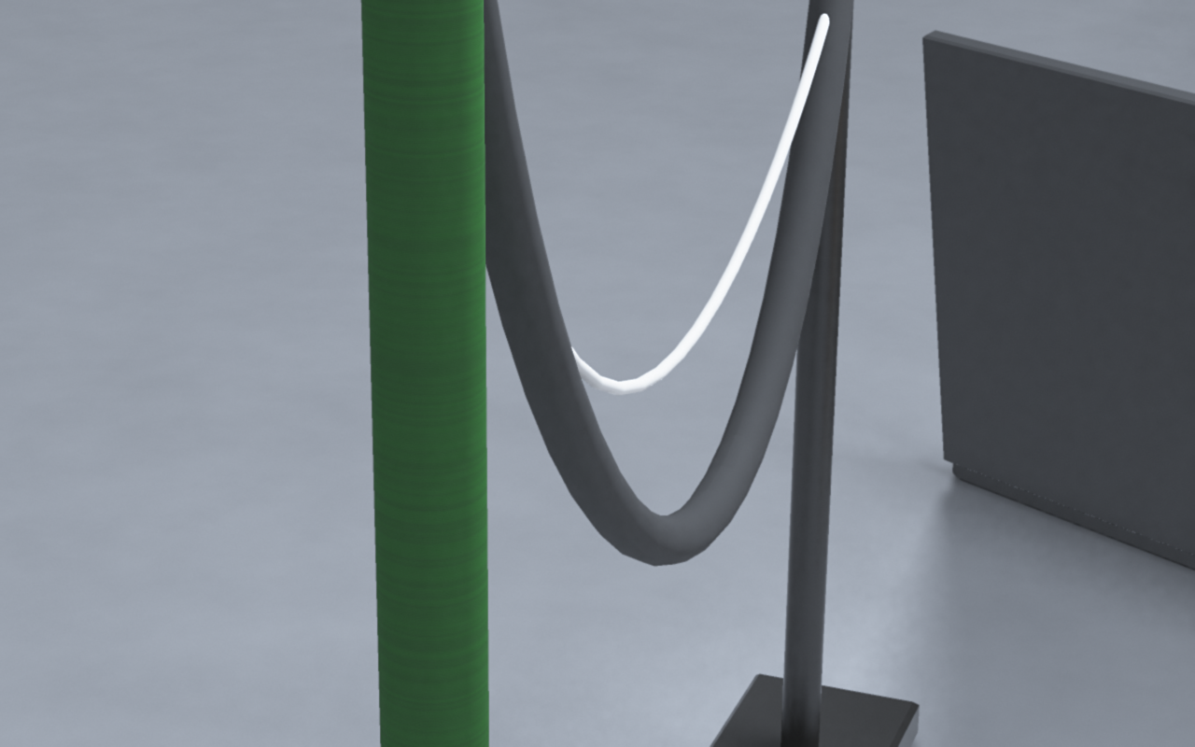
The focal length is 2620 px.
> Work out which of the spot at pixel (x=392, y=162) and the spot at pixel (x=1136, y=255) is closer to the camera.
the spot at pixel (x=392, y=162)
> Work out which of the spot at pixel (x=983, y=330) and the spot at pixel (x=411, y=174) is closer to the camera.
the spot at pixel (x=411, y=174)
> Work out which of the spot at pixel (x=264, y=686) and the spot at pixel (x=836, y=281) is closer to the camera.
the spot at pixel (x=836, y=281)
> I'd like the distance from the camera to the spot at pixel (x=953, y=318). Use mm.
1094 millimetres
